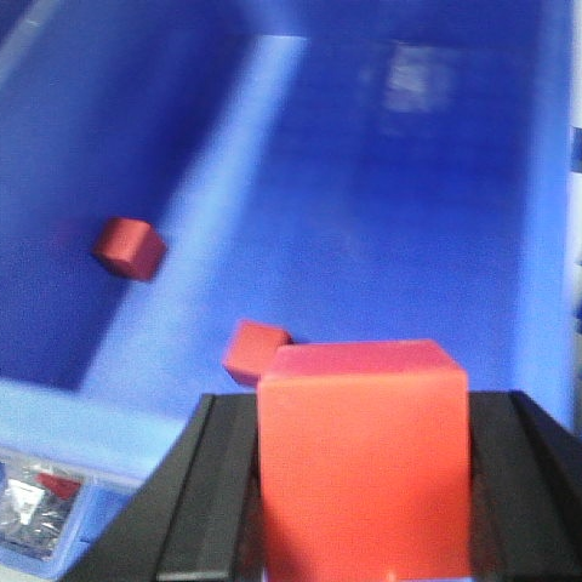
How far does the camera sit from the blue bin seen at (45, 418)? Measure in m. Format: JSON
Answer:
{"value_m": 0.244}
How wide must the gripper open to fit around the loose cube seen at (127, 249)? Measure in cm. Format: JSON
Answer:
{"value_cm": 4.7}
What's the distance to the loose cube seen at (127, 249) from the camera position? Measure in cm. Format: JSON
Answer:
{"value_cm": 44.7}
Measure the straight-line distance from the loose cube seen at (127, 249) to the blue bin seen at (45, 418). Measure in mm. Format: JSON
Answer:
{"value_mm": 222}
